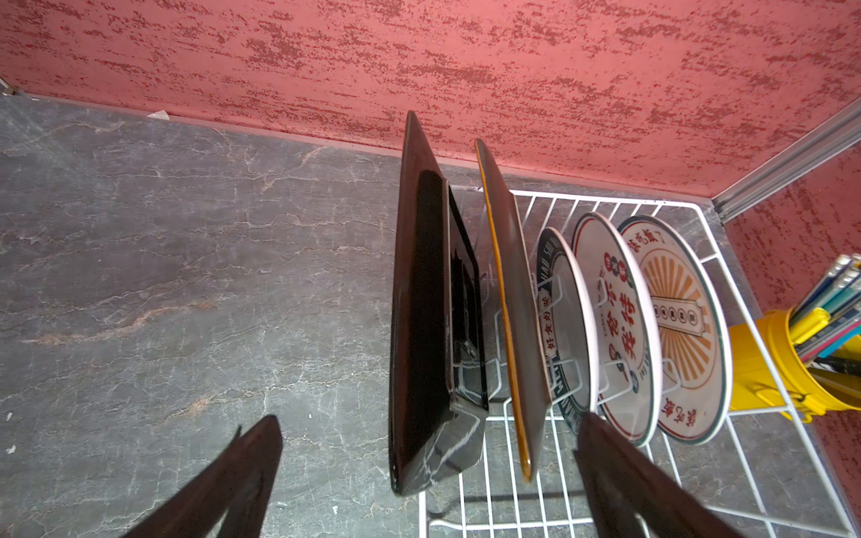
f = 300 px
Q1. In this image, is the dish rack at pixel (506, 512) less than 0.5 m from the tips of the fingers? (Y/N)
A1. Y

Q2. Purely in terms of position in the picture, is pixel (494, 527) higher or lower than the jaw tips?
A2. lower

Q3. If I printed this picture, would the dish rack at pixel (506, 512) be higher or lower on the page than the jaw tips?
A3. lower

